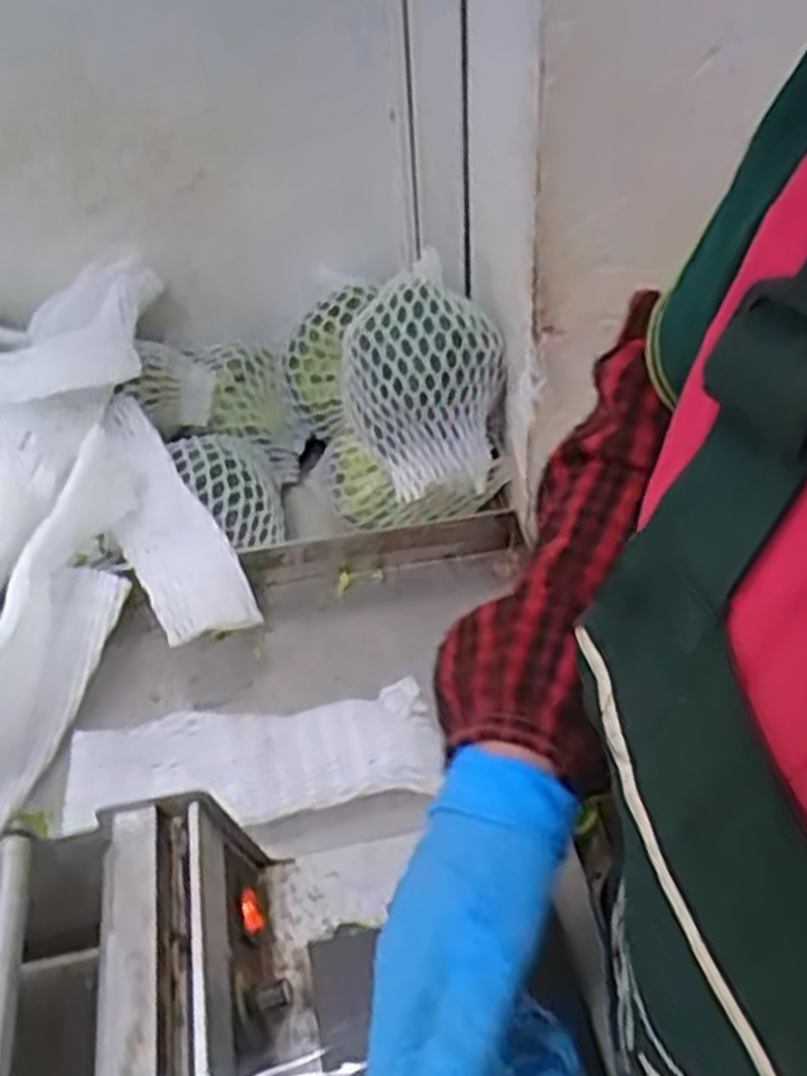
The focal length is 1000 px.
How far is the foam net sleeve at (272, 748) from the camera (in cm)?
60.8
